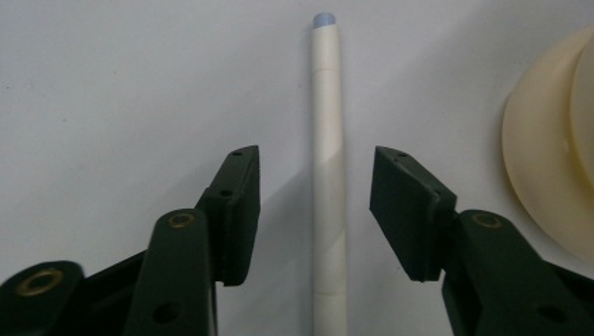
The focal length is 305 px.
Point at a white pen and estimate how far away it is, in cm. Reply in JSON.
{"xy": [328, 188], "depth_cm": 12.6}
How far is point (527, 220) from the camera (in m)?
0.129
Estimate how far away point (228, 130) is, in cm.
13.4
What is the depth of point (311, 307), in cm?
12.3
